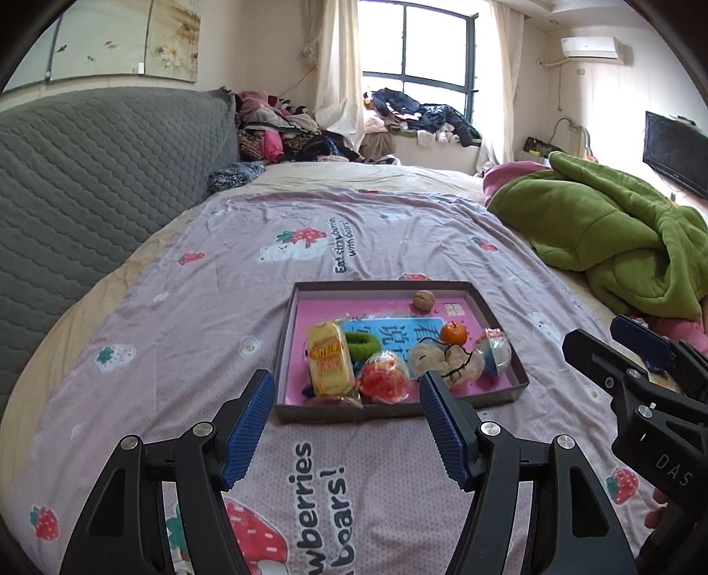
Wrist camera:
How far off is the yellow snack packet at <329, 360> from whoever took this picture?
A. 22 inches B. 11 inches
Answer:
B
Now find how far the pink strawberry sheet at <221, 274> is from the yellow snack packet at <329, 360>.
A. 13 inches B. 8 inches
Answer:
A
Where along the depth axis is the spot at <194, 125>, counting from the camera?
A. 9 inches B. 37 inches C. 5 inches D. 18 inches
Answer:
B
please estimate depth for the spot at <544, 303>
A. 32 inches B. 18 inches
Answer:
B
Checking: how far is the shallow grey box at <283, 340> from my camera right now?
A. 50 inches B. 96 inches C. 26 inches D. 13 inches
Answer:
D
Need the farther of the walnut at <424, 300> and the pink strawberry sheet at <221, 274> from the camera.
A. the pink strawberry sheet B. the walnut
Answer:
A
